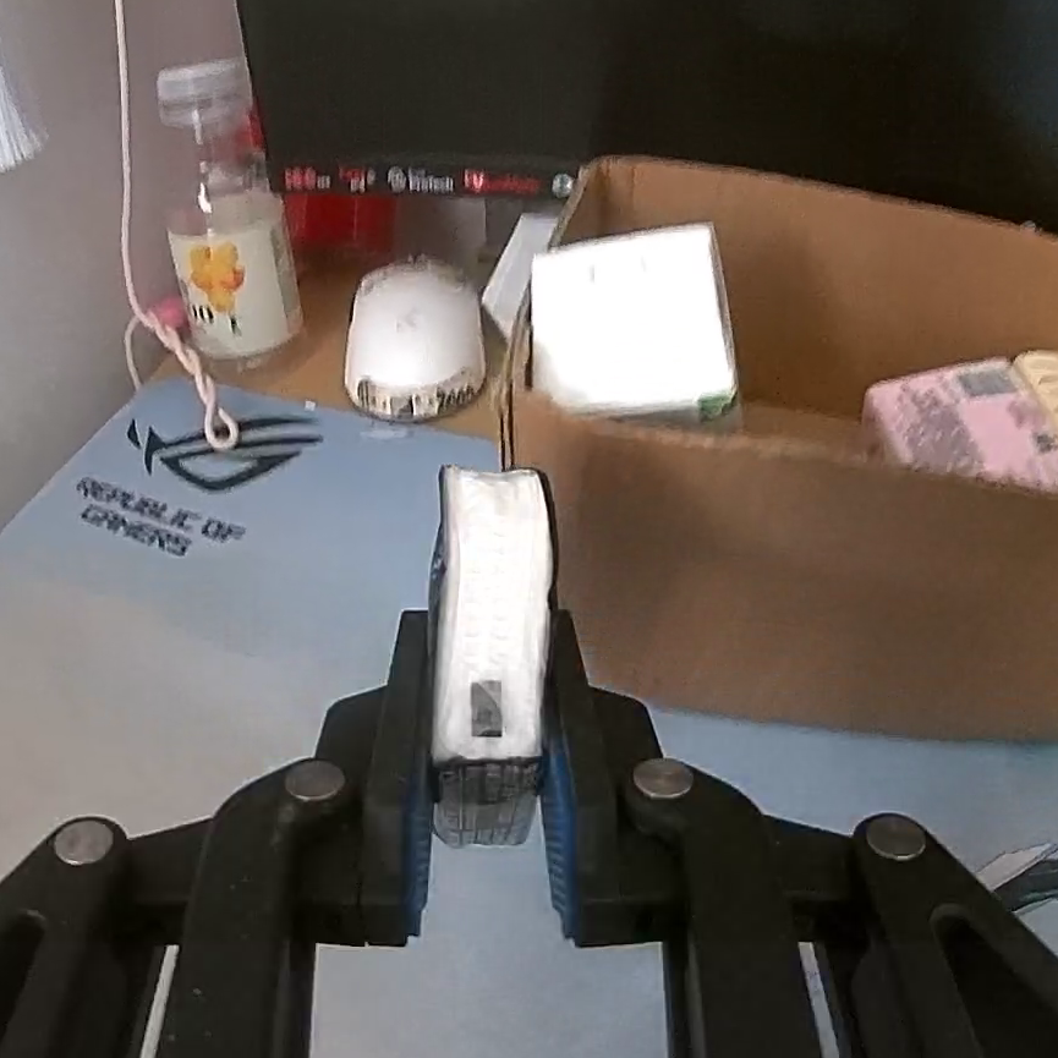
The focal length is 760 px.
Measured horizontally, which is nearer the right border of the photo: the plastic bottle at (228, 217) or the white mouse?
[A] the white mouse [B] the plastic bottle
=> [A] the white mouse
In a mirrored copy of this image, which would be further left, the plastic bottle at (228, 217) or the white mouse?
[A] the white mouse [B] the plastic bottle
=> [A] the white mouse
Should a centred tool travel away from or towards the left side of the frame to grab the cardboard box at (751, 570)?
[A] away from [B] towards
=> [A] away from
